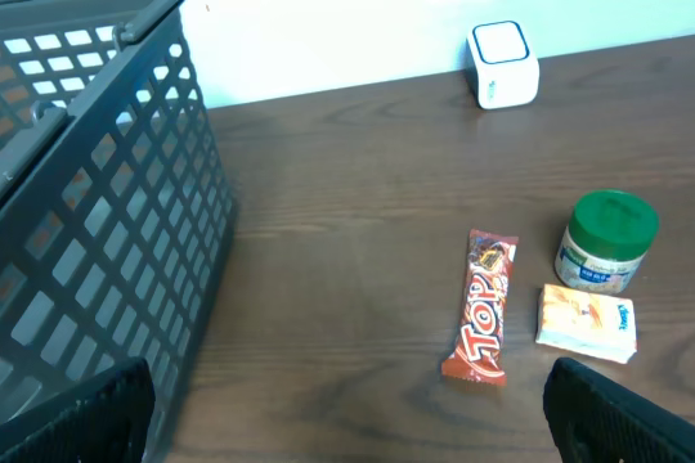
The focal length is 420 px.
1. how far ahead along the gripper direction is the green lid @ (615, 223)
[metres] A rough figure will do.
Estimated 0.26m.
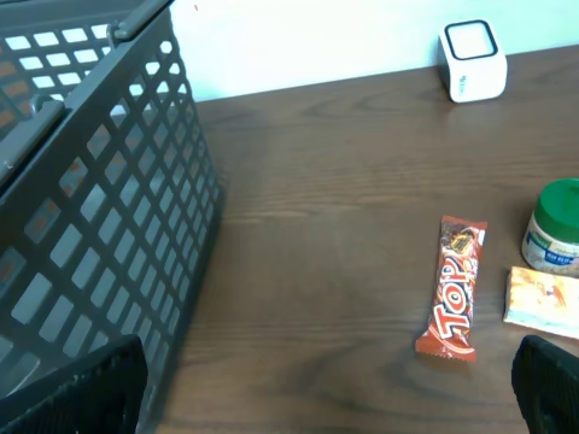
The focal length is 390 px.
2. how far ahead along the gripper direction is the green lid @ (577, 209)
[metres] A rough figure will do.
Estimated 0.26m.
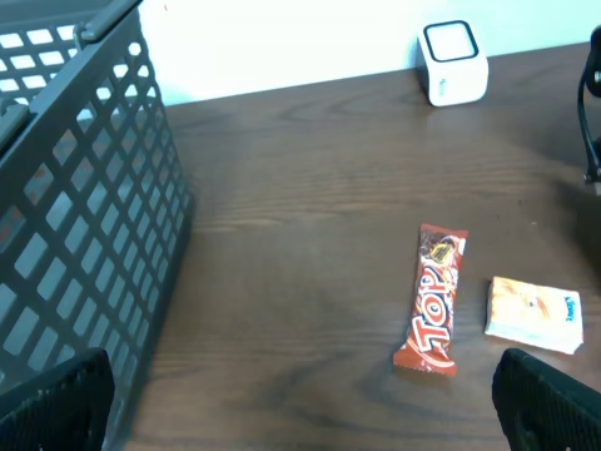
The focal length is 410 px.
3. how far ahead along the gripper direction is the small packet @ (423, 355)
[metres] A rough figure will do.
Estimated 0.20m.
